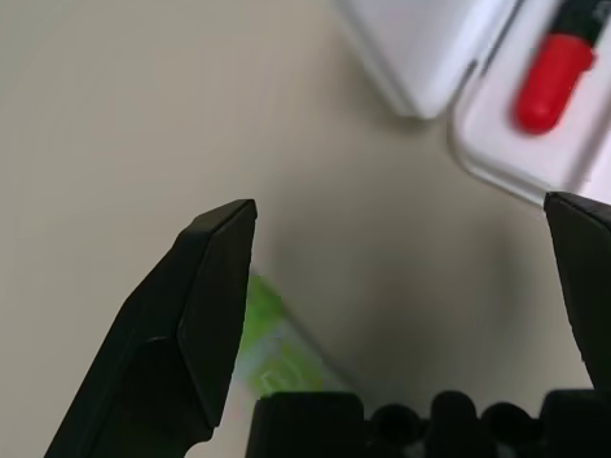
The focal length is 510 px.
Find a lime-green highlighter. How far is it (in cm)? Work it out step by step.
Location: (278, 361)
Edges: (240, 379), (300, 333)
Apparent span = sqrt((300 - 240)^2 + (379 - 333)^2) = 76 px
Actual span: about 2.5 cm
Distance = focal length * actual span / apparent span = 510 * 2.5 / 76 = 16.8 cm
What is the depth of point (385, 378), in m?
0.169
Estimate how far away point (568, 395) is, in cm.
6.4
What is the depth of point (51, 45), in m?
0.219
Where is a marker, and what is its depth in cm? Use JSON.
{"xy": [566, 56], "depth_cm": 17.6}
